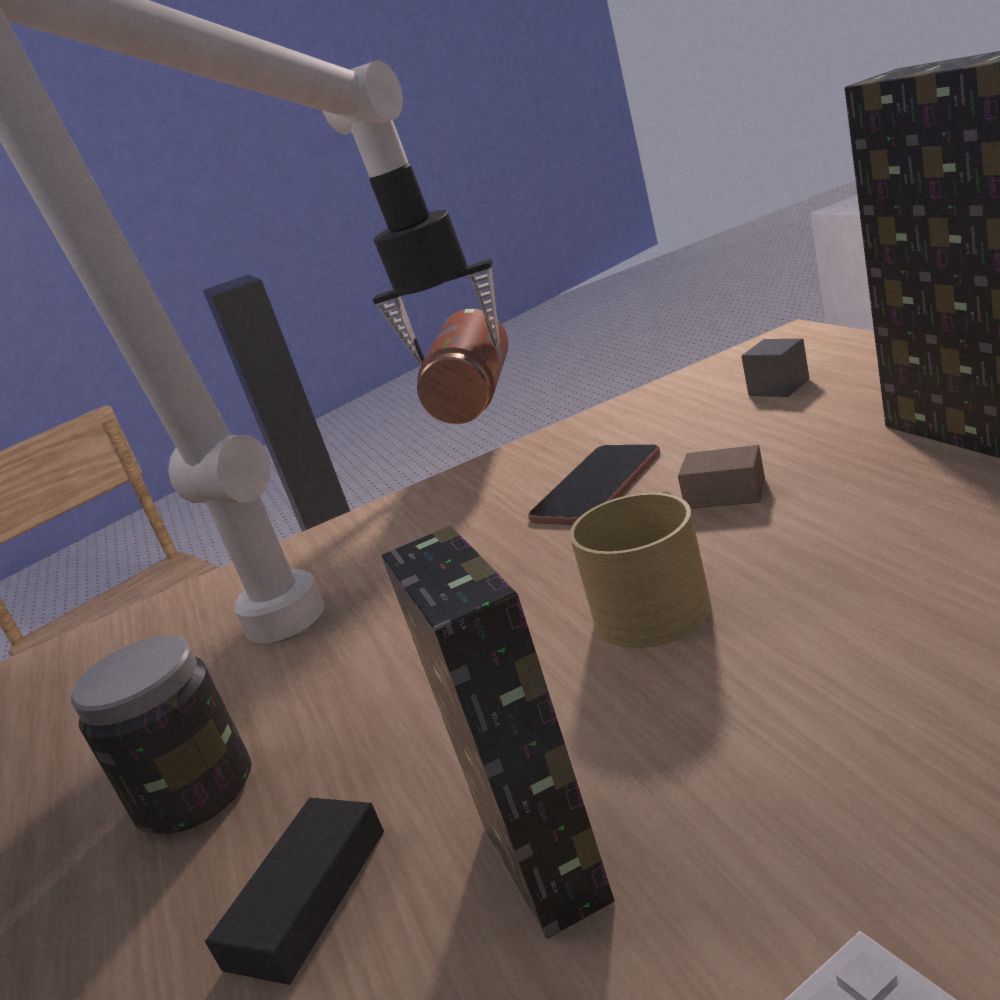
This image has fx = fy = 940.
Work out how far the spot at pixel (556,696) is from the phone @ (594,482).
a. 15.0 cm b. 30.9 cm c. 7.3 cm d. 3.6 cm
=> b.
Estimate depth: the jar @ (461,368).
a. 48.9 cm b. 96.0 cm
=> b.
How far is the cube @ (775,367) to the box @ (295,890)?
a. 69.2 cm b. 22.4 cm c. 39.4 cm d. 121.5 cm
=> a.
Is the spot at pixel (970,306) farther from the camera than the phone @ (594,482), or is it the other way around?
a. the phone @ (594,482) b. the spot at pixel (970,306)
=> a.
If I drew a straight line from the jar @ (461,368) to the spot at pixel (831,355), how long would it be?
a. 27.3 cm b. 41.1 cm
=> b.
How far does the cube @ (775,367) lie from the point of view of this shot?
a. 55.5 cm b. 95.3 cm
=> b.
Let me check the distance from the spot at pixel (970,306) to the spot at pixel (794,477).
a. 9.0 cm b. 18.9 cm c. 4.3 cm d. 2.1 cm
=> b.
